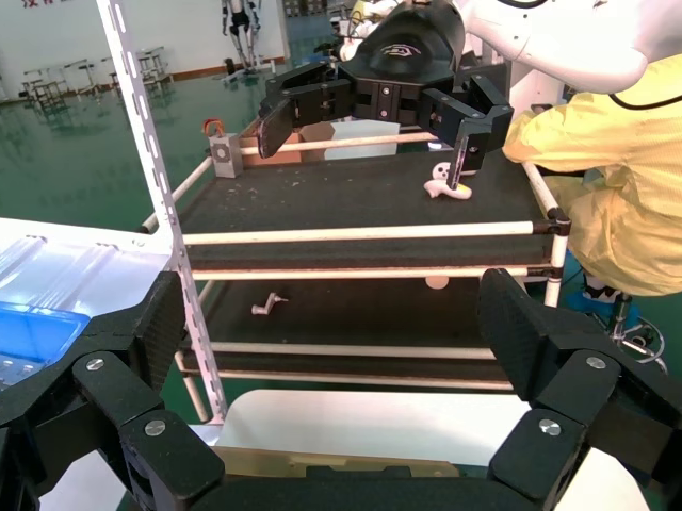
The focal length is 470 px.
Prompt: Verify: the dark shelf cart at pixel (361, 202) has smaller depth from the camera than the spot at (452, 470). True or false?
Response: False.

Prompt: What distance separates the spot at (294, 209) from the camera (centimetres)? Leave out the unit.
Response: 140.2

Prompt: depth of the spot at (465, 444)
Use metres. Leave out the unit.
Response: 0.687

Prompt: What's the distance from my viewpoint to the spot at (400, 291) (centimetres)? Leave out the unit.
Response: 165.4

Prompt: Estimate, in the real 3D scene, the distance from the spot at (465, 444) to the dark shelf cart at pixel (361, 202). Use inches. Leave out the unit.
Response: 33.2

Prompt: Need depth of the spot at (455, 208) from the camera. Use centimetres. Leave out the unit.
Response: 128.6

